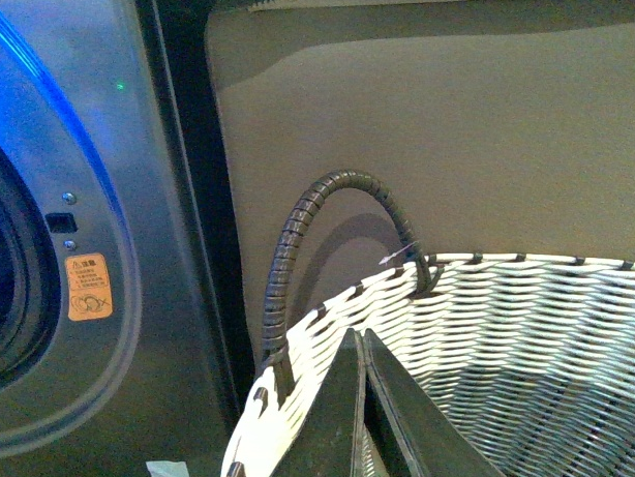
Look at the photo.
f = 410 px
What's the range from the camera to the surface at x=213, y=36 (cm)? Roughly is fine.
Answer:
about 25 centimeters
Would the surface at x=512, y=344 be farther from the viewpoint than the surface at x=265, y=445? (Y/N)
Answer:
Y
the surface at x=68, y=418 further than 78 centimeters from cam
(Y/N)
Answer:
N
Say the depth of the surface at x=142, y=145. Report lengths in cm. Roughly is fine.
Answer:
about 26 centimeters
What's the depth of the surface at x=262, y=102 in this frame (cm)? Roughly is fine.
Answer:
about 27 centimeters
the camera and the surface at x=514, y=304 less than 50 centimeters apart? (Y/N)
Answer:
Y
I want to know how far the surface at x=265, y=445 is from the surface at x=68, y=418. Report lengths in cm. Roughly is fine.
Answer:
about 29 centimeters
